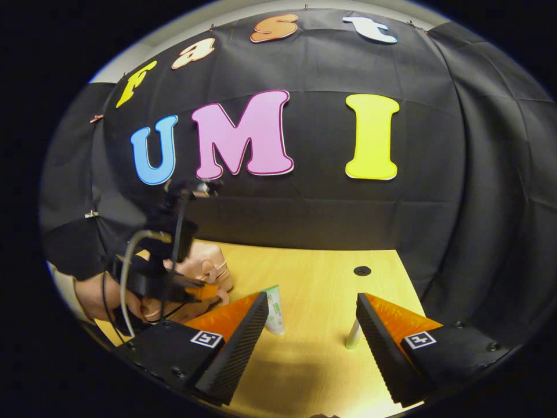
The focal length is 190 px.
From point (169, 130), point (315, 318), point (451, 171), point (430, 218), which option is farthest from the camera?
point (169, 130)

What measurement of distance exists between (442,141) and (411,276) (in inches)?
24.19

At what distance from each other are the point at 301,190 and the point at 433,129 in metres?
0.500

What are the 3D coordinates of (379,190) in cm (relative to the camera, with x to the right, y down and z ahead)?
(30.4, -6.8, 50.7)

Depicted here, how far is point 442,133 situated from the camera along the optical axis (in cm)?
37.5

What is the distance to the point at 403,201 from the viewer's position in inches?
19.55

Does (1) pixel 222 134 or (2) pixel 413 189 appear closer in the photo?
(2) pixel 413 189

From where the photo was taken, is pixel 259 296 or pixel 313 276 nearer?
pixel 259 296

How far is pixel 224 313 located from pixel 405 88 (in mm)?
709

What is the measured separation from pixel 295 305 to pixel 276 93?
667 millimetres

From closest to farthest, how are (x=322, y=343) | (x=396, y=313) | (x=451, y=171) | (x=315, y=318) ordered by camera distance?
(x=396, y=313) → (x=322, y=343) → (x=315, y=318) → (x=451, y=171)

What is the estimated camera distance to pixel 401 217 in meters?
0.518

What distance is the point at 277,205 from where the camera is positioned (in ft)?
2.018

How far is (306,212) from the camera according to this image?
60.0 cm

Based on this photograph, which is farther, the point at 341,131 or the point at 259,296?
the point at 341,131

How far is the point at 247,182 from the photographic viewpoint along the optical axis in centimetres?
60.3

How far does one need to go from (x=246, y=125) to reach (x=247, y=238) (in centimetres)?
46.7

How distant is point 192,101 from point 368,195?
0.735m

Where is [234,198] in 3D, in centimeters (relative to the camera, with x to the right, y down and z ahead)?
(-15.7, -4.3, 64.3)

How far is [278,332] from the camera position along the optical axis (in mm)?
300

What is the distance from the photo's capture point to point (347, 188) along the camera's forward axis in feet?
1.747

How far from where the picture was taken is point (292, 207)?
605 mm

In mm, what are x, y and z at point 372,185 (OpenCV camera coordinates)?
(280, -84, 508)
